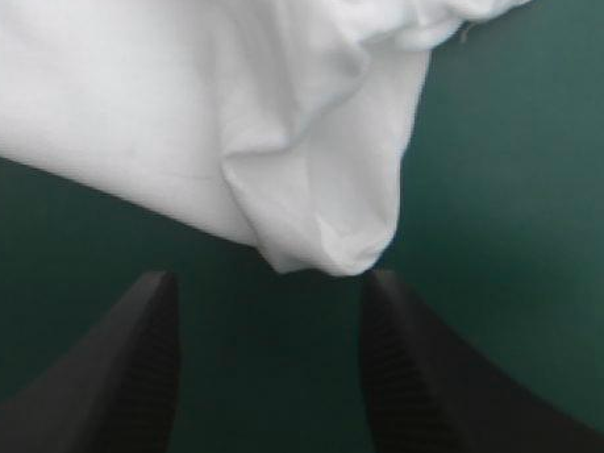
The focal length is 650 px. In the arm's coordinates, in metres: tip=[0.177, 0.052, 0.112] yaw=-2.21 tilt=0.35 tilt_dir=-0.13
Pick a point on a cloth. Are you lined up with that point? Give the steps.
Cloth: pixel (198, 40)
Spot straight below the gripper: (286, 274)
Gap right in the picture ~ -0.021 m
Gap up in the picture ~ 0.055 m
Picture right, in the arm's axes = (cos(yaw), sin(yaw)) = (cos(-2.21), sin(-2.21)) = (-0.597, -0.803)
Picture up, in the arm's axes = (-sin(yaw), cos(yaw)) = (0.803, -0.597)
Move = gap right * picture right + gap up * picture up = -0.021 * (-0.597, -0.803) + 0.055 * (0.803, -0.597) = (0.057, -0.016) m
Goal = tip + move = (0.177, 0.052) + (0.057, -0.016) = (0.234, 0.036) m
Length of the move = sqrt(0.057**2 + (-0.016)**2) = 0.059 m
Lined up (within 0.02 m)? 0.059 >= 0.02, so no
